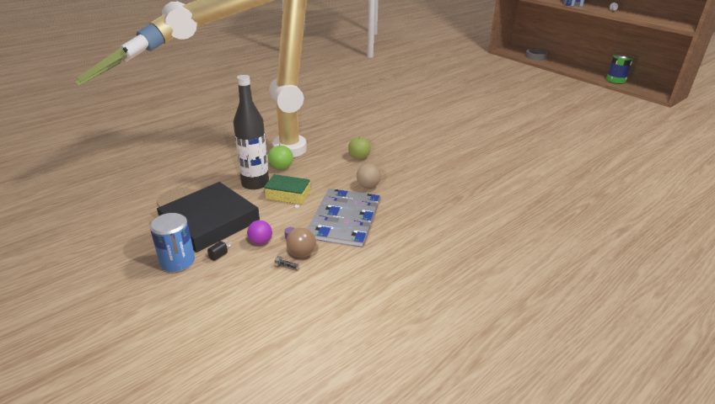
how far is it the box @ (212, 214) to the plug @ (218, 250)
0.12m.
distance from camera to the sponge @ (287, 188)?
1.30m.
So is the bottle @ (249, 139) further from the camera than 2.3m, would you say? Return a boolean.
False
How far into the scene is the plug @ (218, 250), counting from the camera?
1.11m.
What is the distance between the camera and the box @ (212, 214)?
1.20m.
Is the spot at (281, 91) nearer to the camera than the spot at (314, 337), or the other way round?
The spot at (314, 337).
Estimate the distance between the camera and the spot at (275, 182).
1.33m.
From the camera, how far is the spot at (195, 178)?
1.41m.
